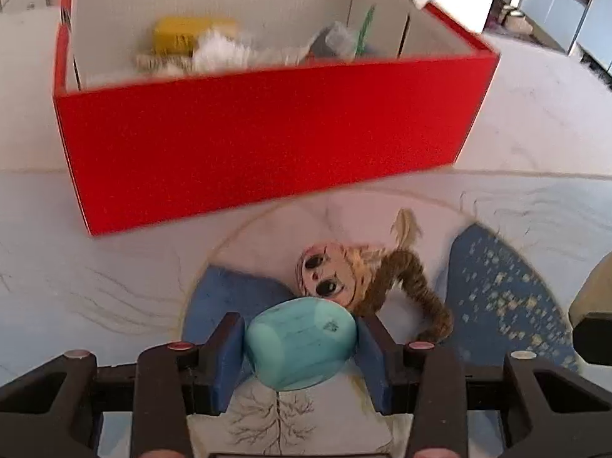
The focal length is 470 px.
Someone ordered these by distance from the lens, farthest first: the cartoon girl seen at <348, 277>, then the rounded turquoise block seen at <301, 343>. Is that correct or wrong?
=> Correct
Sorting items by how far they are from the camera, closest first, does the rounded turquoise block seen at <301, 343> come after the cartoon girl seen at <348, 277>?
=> No
